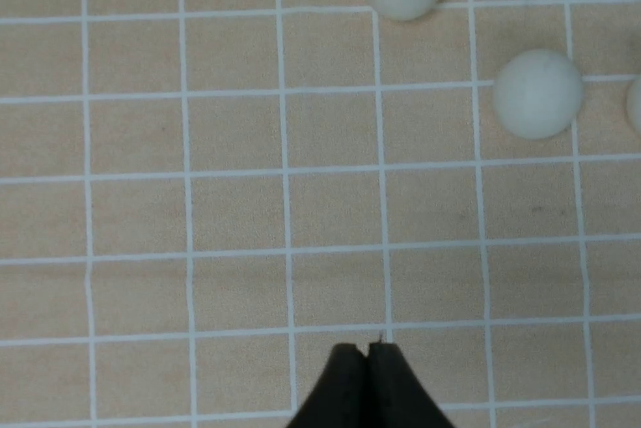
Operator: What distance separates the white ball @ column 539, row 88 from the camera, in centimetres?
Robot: It's 25.4 cm away.
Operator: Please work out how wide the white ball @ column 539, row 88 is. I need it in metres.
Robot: About 0.038 m across.
